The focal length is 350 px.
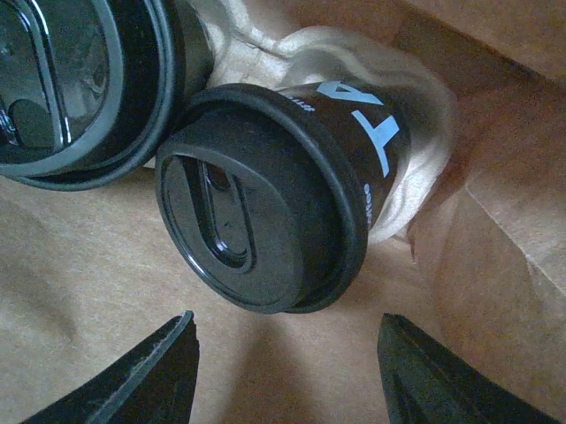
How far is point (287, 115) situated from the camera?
0.104 meters

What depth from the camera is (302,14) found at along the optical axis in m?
0.180

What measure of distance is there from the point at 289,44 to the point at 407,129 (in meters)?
0.071

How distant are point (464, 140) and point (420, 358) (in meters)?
0.150

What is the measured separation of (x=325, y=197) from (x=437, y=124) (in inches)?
3.85

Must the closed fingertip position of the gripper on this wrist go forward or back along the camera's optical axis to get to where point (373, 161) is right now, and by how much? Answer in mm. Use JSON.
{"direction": "forward", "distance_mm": 38}

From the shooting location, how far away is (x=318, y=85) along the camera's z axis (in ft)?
0.491

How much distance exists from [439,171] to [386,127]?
4.9 centimetres

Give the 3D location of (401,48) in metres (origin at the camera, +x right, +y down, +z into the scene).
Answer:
(0.066, -0.090, 0.186)

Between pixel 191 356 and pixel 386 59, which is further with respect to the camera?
pixel 386 59

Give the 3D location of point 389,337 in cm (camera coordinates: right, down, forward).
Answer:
(2.8, 3.2, 8.7)

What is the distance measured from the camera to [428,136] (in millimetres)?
174

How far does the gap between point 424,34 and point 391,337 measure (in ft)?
0.542

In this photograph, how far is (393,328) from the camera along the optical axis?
8.5 centimetres

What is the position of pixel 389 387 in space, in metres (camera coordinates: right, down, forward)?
(0.028, 0.044, 0.087)

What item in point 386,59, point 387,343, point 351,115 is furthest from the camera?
point 386,59

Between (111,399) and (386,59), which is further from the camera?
(386,59)

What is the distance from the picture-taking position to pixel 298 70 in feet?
0.573

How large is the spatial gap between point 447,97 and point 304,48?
0.074 meters

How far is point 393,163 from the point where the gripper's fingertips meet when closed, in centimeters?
9.1

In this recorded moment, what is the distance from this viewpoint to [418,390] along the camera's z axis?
70mm

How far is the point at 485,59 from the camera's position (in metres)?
0.179

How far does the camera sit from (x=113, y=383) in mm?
59

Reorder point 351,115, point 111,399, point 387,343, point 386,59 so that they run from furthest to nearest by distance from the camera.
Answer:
point 386,59
point 351,115
point 387,343
point 111,399

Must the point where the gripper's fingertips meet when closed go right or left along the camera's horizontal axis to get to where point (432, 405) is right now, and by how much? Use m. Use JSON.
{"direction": "right", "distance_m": 0.026}

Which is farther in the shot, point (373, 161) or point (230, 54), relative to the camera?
point (230, 54)

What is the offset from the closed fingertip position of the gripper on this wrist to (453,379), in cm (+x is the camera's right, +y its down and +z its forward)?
(2.7, -0.5, -3.7)
